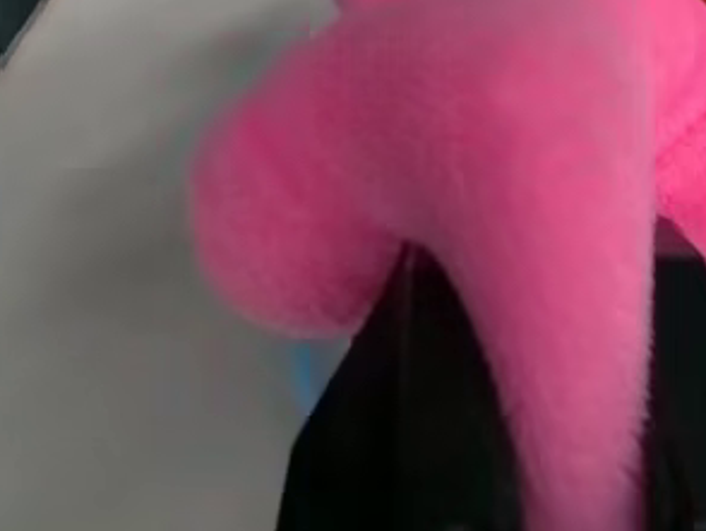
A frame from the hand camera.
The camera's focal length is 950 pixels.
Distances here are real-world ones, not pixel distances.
The straight-line distance between the spot at 625,267 and the spot at 680,183 is 37 millimeters.
In the depth comparison of the spot at 680,183 and the spot at 428,181, the closer one is the spot at 428,181.
distance from the spot at 428,181 to the spot at 603,34 is roughly 19 millimeters
The z-distance from the camera to the spot at 246,231 is 91 millimeters.
The camera sees the spot at 625,267 at a depth of 63 millimeters.
